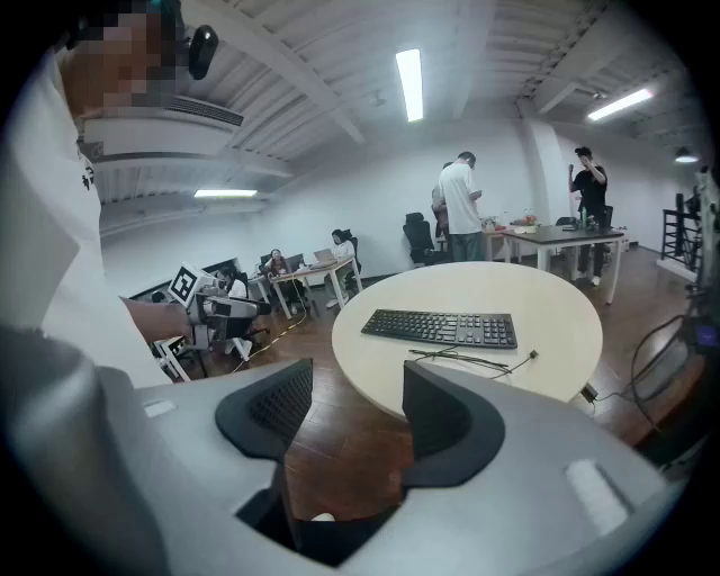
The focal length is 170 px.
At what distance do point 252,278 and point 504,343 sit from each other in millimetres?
3763

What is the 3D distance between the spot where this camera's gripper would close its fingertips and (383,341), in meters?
0.382

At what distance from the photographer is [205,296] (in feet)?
0.836

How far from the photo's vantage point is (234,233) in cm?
321.6

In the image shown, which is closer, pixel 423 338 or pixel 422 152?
pixel 423 338

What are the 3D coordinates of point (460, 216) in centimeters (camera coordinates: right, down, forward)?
(98.4, -64.8, 144.7)

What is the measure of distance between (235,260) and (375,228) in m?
3.068

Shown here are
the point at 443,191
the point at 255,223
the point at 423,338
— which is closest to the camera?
the point at 423,338

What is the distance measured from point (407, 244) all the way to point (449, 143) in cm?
180.5

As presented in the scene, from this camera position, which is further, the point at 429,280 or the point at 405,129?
the point at 405,129

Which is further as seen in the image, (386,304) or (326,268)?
(326,268)

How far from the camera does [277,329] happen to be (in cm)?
217.9

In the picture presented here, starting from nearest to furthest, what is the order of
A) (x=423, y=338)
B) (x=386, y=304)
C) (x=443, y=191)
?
(x=423, y=338) < (x=386, y=304) < (x=443, y=191)

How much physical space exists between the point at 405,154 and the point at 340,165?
44.28 inches

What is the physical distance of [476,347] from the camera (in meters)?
0.331

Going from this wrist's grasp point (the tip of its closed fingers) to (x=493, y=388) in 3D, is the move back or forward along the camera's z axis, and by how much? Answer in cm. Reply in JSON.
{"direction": "back", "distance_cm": 6.5}

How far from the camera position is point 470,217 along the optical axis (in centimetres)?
139.5

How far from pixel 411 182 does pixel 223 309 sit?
2.931 meters

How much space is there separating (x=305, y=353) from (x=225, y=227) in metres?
3.389

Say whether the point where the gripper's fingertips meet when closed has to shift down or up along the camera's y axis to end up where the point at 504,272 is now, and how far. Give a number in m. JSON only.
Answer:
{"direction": "up", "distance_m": 0.100}

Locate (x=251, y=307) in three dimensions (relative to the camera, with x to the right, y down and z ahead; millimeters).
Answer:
(-192, 44, 268)

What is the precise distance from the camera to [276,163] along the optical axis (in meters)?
2.392

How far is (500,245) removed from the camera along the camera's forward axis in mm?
2256

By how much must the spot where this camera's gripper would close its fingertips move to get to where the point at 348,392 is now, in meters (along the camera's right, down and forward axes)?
(-0.072, 0.684, 0.915)

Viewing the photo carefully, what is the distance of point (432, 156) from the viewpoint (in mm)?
2169

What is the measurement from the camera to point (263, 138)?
1.738 meters

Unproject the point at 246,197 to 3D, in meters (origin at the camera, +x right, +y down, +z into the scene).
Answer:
(-2.387, -1.808, 2.963)
